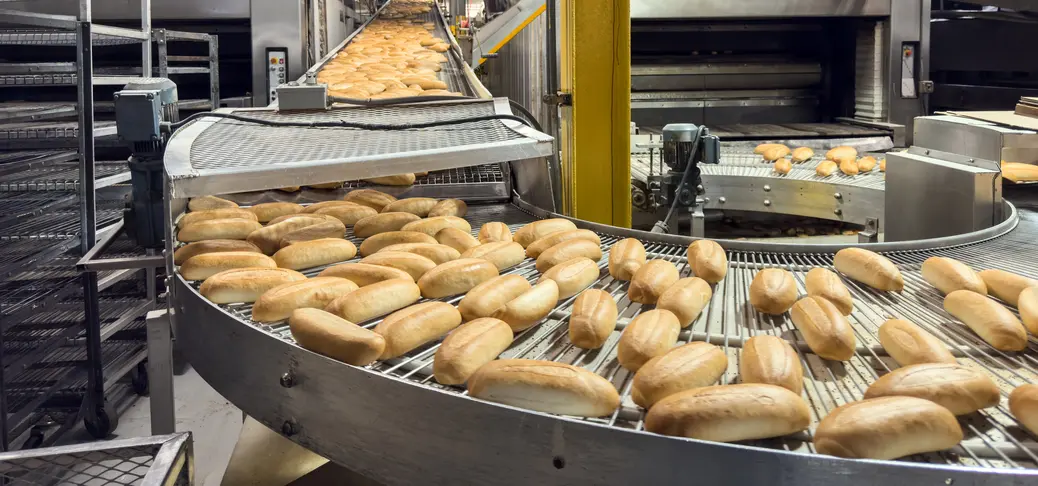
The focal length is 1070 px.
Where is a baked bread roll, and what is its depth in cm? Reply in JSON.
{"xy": [729, 412], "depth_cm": 110.1}
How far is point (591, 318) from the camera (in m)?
1.364
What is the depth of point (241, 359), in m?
1.435
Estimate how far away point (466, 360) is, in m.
1.252
